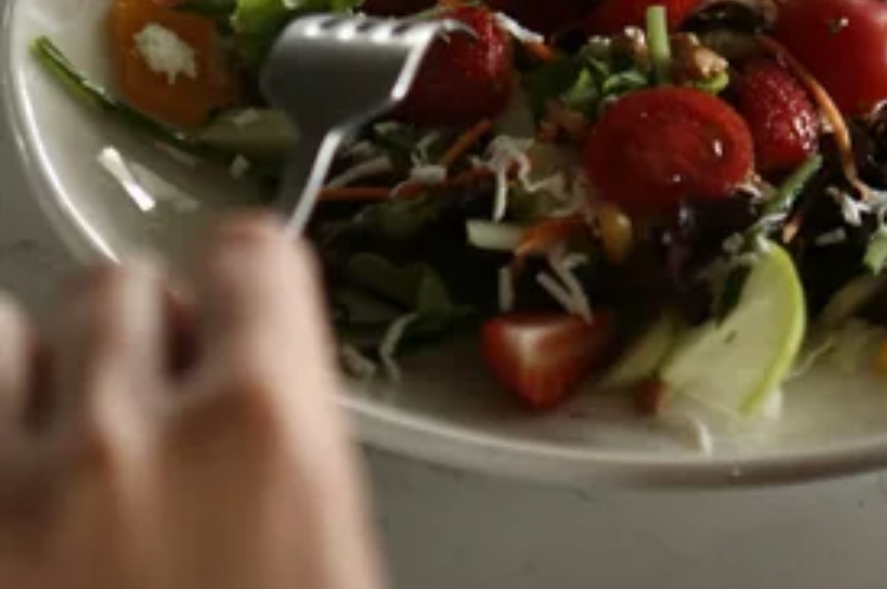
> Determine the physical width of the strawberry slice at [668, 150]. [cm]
About 2.6 centimeters.
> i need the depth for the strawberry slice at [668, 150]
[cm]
About 76.3 centimeters.
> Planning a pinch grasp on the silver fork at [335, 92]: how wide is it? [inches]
About 1.1 inches.
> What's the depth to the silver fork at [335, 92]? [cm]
About 75.3 centimeters.
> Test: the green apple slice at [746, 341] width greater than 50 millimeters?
No.
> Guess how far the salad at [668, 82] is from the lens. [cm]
About 78.5 centimeters.
